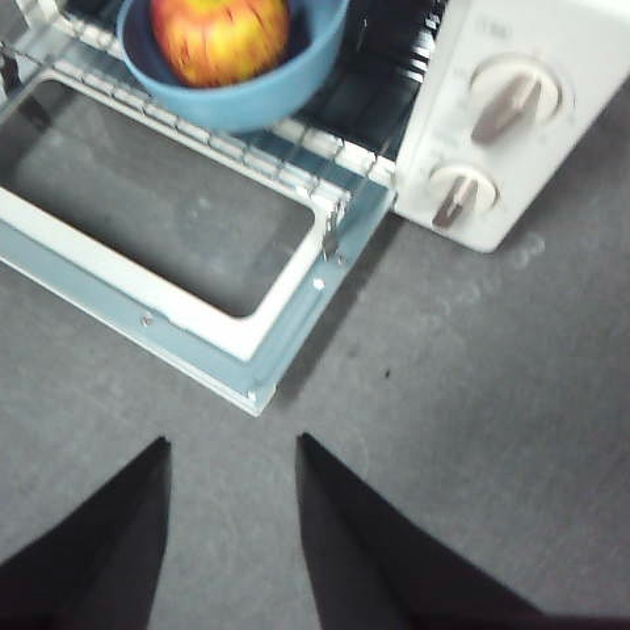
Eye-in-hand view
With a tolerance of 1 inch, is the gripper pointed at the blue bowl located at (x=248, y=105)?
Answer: No
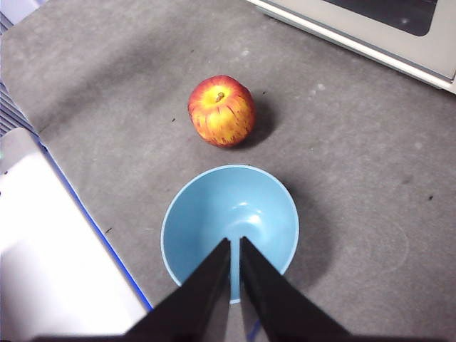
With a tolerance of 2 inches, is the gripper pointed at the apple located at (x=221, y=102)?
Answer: Yes
